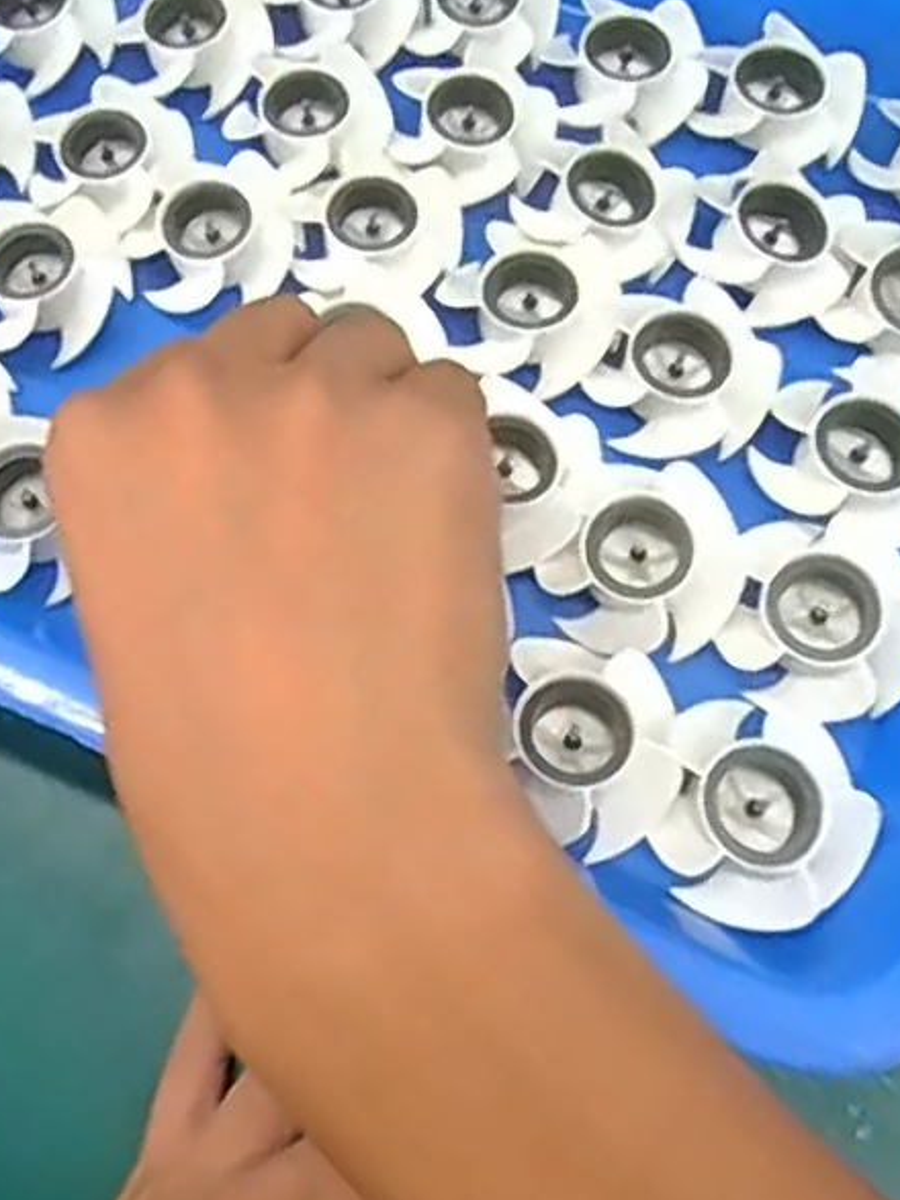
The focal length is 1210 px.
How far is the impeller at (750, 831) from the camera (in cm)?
24.4
